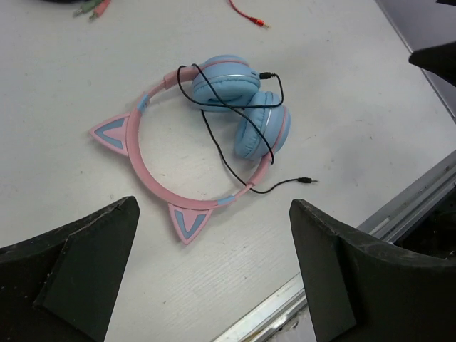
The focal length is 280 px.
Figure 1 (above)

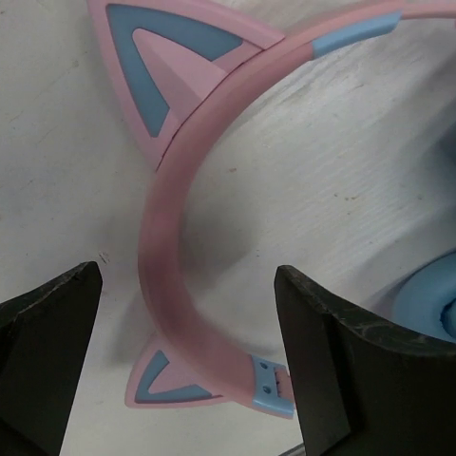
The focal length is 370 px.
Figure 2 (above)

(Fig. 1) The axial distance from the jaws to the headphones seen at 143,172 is 12.8 cm.
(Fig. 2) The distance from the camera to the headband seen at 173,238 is 14.1 cm.
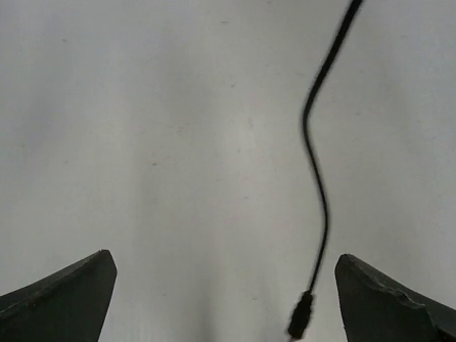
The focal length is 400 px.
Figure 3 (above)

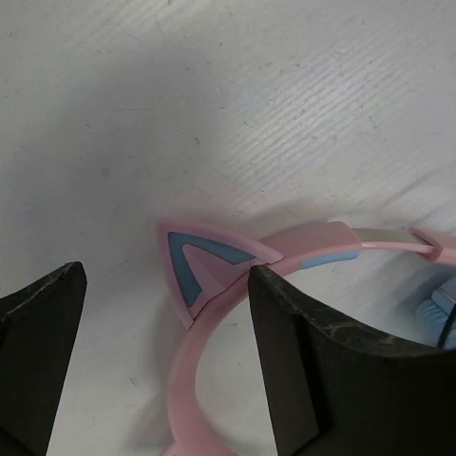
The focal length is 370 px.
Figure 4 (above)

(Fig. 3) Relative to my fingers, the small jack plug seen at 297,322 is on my right.
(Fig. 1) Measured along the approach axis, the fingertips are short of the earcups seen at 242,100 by 21.7 cm.
